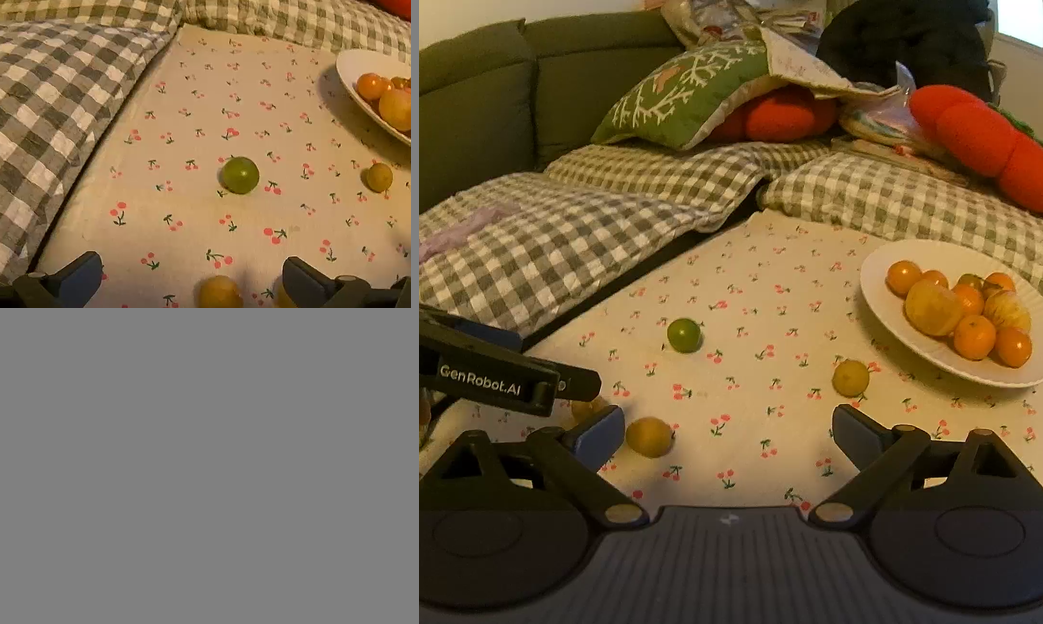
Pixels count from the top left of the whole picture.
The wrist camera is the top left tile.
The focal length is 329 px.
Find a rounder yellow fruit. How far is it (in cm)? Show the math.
Pixel: (220, 296)
Edges: (197, 306), (240, 292)
Apparent span = sqrt((240 - 197)^2 + (306 - 292)^2) = 45 px
Real span: about 2.6 cm
Distance from the camera = focal length * real span / apparent span = 329 * 2.6 / 45 = 19.0 cm
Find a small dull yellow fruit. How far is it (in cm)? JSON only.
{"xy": [378, 177], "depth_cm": 25.6}
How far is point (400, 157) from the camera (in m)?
0.306
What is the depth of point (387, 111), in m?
0.294
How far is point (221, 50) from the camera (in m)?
0.387
